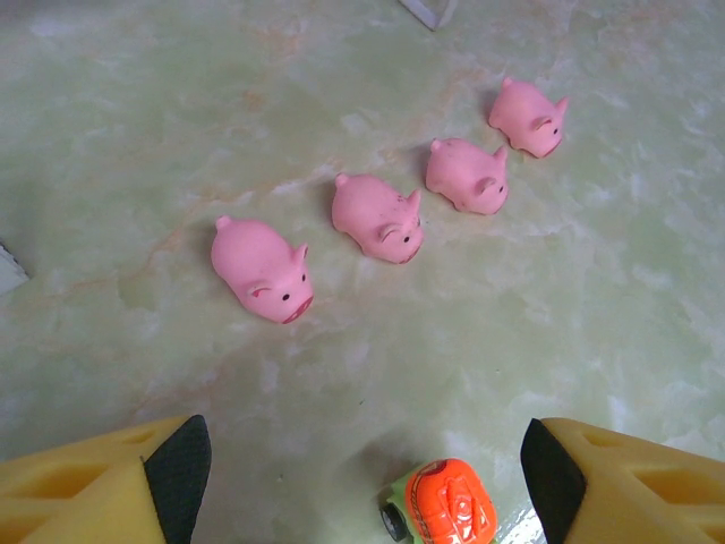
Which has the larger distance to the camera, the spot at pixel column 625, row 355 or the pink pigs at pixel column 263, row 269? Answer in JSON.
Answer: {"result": "spot at pixel column 625, row 355"}
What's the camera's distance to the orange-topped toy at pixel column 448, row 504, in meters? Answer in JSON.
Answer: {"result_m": 0.146}
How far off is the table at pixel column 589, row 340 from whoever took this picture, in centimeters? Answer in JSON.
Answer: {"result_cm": 22.7}
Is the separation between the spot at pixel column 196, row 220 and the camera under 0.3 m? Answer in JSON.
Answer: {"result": true}
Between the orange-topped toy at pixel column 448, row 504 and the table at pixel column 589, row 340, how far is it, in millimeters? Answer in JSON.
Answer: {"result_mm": 127}
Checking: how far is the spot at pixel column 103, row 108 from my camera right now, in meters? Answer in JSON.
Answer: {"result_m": 0.216}
